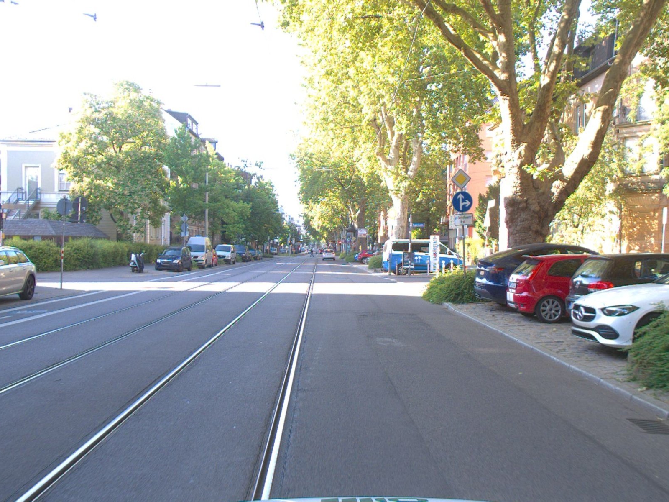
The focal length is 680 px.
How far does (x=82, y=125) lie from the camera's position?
50717mm

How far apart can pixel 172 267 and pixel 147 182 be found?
431 inches

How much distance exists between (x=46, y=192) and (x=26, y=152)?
369cm

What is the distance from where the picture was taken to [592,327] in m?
10.1

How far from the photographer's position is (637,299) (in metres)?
9.55

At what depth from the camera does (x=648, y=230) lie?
122 ft

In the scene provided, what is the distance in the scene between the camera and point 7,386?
7.54 meters

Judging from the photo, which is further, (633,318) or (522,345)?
(522,345)

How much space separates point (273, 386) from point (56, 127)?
5939cm

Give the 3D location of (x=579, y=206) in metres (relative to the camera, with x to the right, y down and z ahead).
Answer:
(13.73, -2.37, 37.69)

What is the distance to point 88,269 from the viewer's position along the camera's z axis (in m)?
41.9

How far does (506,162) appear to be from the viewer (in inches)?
789

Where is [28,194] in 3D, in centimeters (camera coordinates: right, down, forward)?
(-2611, -460, 5781)

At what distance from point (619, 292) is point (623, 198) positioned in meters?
29.2

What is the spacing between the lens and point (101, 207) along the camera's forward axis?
2024 inches

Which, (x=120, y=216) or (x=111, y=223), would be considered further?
(x=111, y=223)

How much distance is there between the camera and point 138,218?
49.8m

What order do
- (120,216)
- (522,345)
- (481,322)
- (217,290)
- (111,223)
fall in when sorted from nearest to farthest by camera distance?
(522,345) → (481,322) → (217,290) → (120,216) → (111,223)

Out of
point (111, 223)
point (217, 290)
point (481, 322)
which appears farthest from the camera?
point (111, 223)

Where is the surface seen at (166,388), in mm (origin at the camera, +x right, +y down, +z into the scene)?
(-1886, 1471, 7615)

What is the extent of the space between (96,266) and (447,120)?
93.2 ft

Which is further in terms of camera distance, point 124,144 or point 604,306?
point 124,144

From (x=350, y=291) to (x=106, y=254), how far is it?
83.1 feet
